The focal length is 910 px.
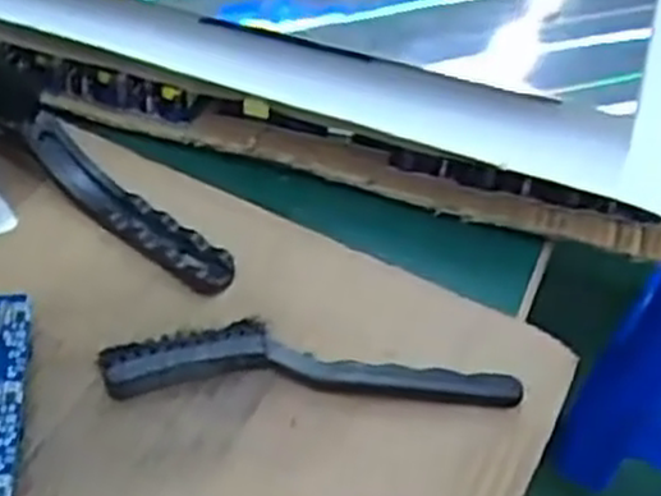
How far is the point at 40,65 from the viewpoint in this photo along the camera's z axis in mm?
521

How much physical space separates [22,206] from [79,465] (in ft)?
0.532

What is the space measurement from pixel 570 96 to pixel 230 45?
17.3cm

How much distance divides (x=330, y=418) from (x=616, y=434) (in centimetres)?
90.7

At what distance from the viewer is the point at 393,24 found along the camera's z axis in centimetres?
47.5

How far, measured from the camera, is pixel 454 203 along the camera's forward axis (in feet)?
1.551

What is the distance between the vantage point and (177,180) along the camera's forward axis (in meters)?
0.475

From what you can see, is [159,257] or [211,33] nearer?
[159,257]

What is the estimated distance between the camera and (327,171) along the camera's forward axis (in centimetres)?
48.4

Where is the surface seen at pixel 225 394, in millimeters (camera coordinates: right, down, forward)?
(-45, 61, 381)

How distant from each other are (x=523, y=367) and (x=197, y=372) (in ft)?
0.467

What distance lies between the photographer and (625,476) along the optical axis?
1208 mm

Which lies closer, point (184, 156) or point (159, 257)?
point (159, 257)

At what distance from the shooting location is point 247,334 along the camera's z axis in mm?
388

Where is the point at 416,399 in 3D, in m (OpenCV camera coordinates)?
(0.034, 0.063, 0.387)

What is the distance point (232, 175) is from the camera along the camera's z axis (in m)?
0.485

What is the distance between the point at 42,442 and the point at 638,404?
3.242ft

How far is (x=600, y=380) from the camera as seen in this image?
120.2 centimetres

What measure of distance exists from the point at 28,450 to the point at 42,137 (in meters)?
0.172

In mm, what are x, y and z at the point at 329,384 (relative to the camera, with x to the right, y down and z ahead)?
(-2, 57, 384)
